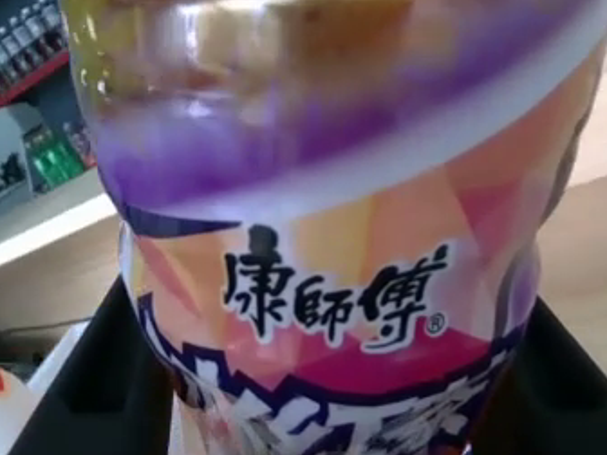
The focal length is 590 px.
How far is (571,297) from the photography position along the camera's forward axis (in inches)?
14.97

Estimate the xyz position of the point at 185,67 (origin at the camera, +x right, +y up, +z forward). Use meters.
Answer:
(-0.012, 0.016, 0.059)

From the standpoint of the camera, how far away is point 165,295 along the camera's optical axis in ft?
0.24

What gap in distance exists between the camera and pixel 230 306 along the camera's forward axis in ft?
0.23

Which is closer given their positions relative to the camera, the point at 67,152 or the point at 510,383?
the point at 510,383

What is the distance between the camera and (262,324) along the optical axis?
0.228 ft

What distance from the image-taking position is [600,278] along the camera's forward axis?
0.38 meters

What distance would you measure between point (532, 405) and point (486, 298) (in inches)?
0.84

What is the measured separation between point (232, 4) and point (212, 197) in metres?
0.02

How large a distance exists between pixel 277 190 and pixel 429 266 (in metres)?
0.02

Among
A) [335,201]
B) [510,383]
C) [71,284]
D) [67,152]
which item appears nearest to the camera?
[335,201]

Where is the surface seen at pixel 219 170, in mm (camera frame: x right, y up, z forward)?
(-9, 6, 62)

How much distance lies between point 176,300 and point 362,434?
0.03 metres

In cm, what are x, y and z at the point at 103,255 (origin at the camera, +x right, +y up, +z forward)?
(-22.7, -3.3, 66.4)

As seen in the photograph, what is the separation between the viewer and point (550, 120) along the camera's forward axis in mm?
64

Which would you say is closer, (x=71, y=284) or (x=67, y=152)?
(x=71, y=284)

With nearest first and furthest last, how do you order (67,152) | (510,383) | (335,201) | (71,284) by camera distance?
(335,201)
(510,383)
(71,284)
(67,152)

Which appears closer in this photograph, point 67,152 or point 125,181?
point 125,181

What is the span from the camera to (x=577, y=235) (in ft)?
1.40

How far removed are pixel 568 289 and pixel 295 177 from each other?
37.1 cm

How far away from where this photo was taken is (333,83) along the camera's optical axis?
2.24 inches

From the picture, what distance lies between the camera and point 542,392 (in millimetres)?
88
